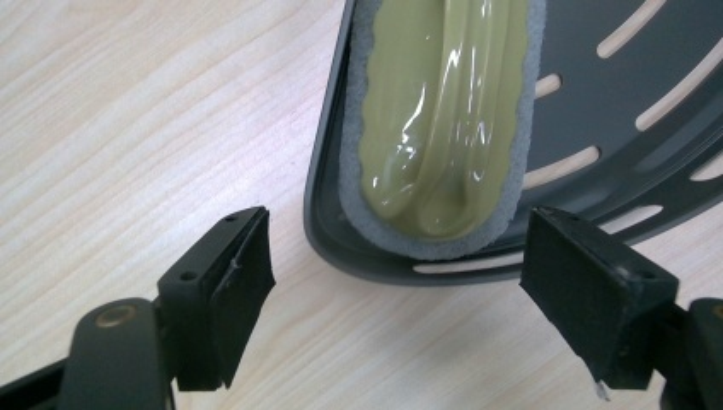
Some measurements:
Q1. what is distance between the spot at (667, 139) and the spot at (11, 275)
Use cm. Number only.
A1. 33.1

Q2. what is distance between the spot at (502, 390) and the spot at (369, 137)
Use cm. Number only.
A2. 15.3

Q3. what is distance between the spot at (561, 368) and the spot at (231, 335)
Use cm. Number only.
A3. 19.0

